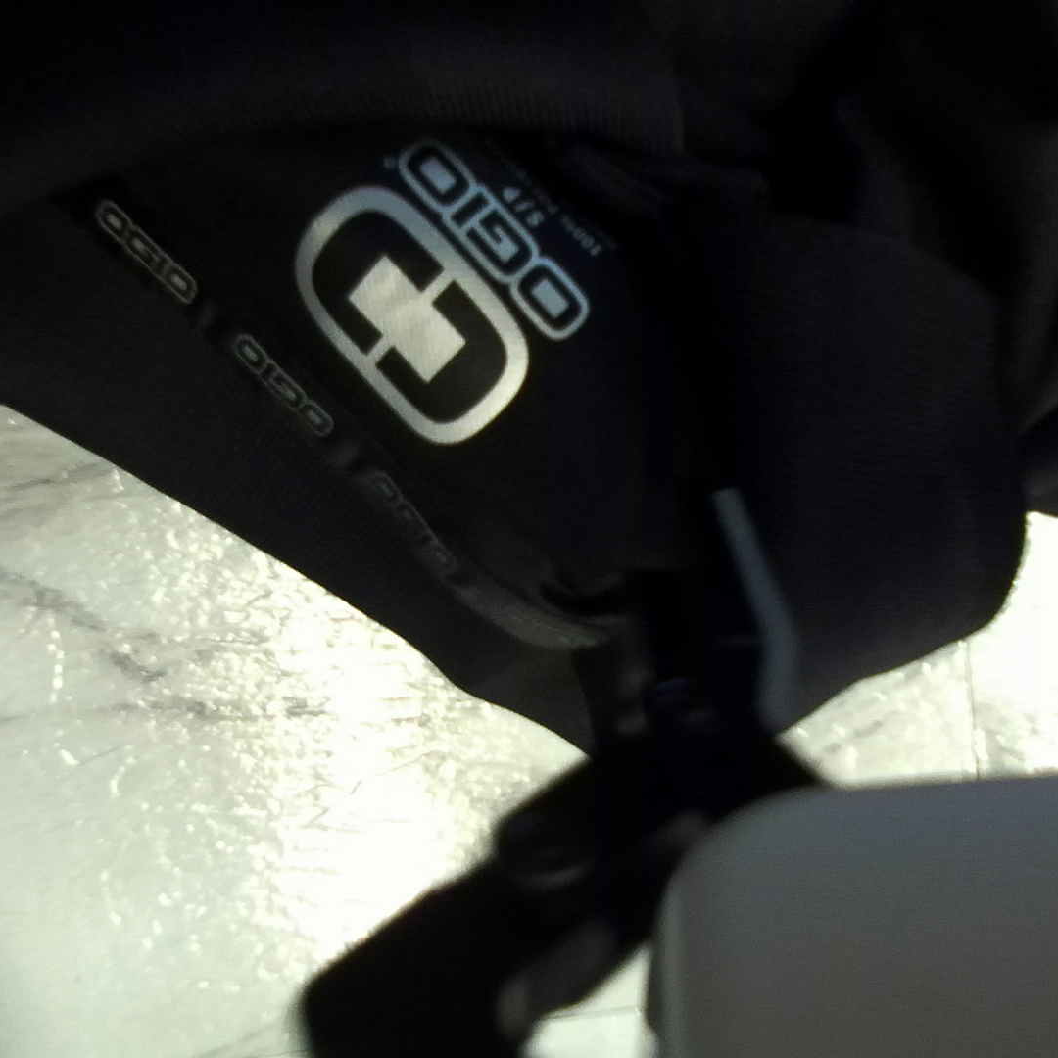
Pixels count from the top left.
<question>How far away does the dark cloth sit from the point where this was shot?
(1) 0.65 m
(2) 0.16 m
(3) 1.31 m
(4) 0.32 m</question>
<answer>(2) 0.16 m</answer>
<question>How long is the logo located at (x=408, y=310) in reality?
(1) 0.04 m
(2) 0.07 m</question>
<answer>(1) 0.04 m</answer>
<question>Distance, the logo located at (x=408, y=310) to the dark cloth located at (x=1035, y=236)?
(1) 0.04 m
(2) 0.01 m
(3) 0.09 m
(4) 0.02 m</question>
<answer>(3) 0.09 m</answer>
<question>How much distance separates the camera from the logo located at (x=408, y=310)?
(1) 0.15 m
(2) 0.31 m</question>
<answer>(1) 0.15 m</answer>
